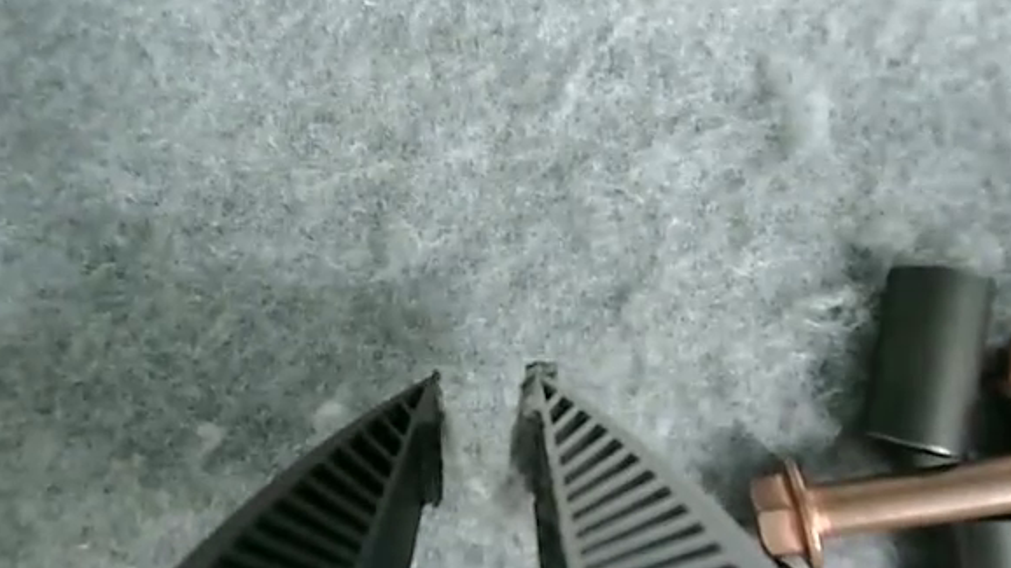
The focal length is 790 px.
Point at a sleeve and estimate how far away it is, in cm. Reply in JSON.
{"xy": [929, 360], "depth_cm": 13.8}
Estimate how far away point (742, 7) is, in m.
0.16
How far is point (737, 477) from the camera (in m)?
0.15
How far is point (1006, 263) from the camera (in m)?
0.15
